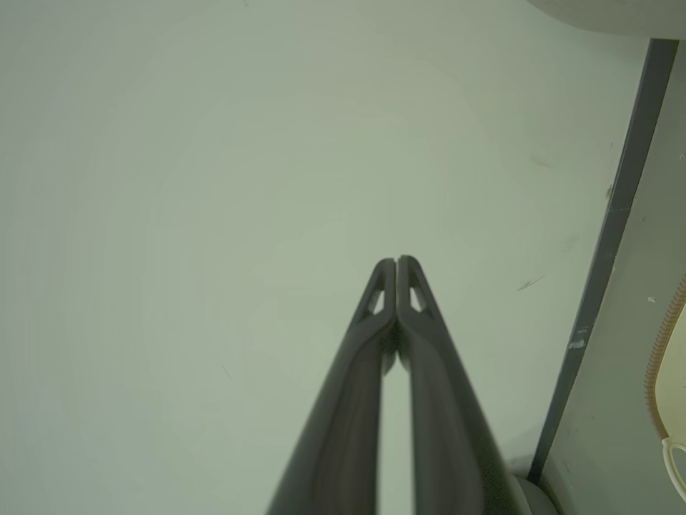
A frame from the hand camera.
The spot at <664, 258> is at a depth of 495 mm.
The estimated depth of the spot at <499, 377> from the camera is 816 mm.
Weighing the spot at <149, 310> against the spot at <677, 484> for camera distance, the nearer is the spot at <677, 484>.
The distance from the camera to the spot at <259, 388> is 795 mm.
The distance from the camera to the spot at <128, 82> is 459 mm.
